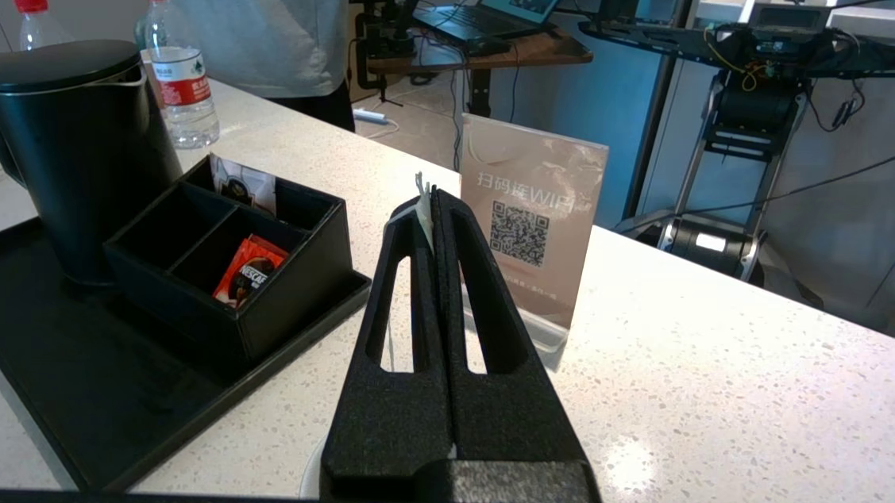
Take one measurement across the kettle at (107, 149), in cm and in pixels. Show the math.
Real size ≈ 12.6 cm
Edges: (19, 182), (165, 129)
Size in pixels = sqrt((165 - 19)^2 + (182 - 129)^2) = 155 px
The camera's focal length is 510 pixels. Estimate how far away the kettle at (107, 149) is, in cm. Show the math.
Distance = focal length * real size / size in pixels = 510 * 12.6 / 155 = 41.5 cm
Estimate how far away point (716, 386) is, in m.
0.345
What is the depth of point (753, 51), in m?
0.925
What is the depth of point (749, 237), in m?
0.985
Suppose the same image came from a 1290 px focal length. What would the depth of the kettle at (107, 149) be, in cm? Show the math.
Distance = focal length * real size / size in pixels = 1290 * 12.6 / 155 = 104.9 cm
